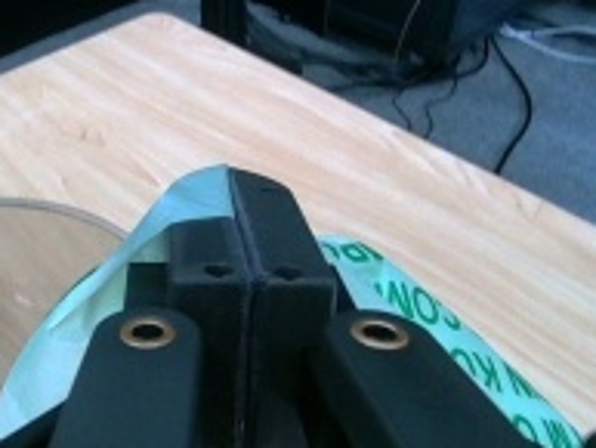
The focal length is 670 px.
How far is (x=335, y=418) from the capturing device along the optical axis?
7.3 centimetres

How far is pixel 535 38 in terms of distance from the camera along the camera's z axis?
201.8cm

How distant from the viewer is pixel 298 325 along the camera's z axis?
0.268 ft

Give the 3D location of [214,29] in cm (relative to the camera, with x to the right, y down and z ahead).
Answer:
(-20.9, -48.4, 164.8)

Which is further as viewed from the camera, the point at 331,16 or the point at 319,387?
the point at 331,16

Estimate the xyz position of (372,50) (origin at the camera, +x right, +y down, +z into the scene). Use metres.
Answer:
(0.183, -0.452, 1.810)

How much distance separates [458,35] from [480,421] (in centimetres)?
177.3

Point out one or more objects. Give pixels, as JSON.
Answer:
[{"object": "green bag", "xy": [461, 338]}]

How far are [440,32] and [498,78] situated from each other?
273 mm

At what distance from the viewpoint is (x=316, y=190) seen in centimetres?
52.3

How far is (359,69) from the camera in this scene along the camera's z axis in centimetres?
180.4

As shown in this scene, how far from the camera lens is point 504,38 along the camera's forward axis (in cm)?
202.4

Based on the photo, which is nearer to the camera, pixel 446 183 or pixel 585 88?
pixel 446 183

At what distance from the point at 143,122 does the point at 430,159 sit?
23.9cm

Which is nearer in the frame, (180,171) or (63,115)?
(180,171)

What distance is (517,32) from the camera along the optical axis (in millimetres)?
2023

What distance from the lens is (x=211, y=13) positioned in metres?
1.617

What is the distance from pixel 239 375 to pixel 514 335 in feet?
1.259
